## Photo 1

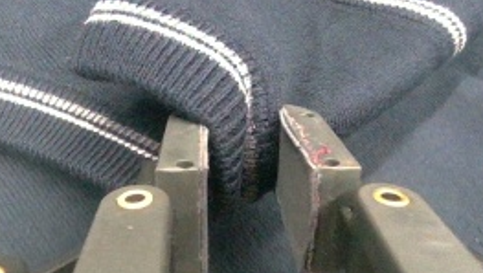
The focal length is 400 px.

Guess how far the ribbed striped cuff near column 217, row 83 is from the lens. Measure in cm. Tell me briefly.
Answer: 10.1 cm or so.
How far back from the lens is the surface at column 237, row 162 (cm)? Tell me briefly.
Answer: Maybe 10.2 cm.
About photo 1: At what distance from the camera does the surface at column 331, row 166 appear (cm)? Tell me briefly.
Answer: Roughly 8.3 cm from the viewpoint.
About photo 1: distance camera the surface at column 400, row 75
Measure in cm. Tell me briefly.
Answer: Looks like 14.7 cm.
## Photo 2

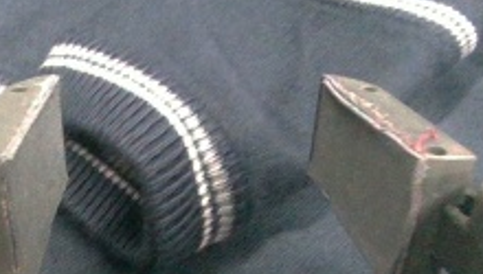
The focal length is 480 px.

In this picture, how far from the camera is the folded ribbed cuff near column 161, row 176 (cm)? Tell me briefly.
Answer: About 11.3 cm.
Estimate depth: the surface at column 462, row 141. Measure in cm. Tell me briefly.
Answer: Approximately 18.1 cm.
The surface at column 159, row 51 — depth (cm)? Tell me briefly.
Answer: Its depth is about 15.8 cm.
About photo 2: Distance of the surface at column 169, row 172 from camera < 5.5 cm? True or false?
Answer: False
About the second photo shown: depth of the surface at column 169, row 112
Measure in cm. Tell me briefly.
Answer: Maybe 11.9 cm.
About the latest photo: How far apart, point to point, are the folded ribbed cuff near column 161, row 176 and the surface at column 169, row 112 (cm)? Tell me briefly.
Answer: It's about 1.7 cm.
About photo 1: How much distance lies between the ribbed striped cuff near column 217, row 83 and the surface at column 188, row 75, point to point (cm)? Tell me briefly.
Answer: My estimate is 0.8 cm.
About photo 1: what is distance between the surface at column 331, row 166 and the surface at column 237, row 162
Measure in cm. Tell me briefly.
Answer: My estimate is 2.7 cm.
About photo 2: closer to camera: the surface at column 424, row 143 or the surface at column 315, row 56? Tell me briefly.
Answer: The surface at column 424, row 143, it seems.
